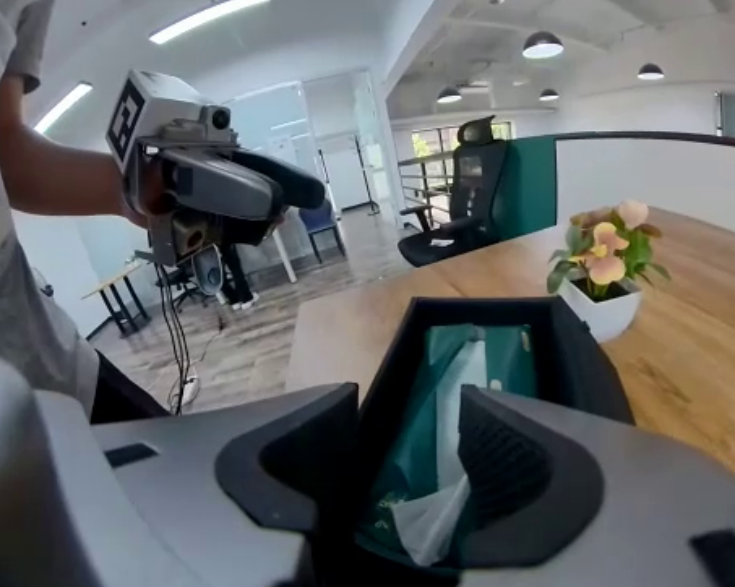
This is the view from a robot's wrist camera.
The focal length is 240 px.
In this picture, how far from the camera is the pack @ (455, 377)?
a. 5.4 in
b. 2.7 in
a.
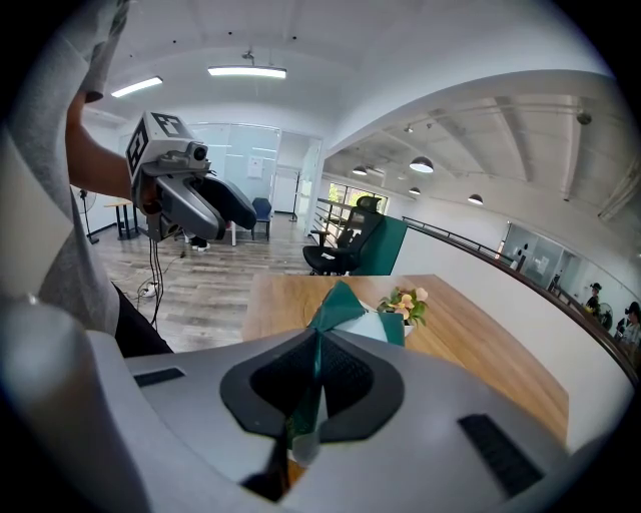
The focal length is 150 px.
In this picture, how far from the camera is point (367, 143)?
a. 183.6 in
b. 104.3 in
a.
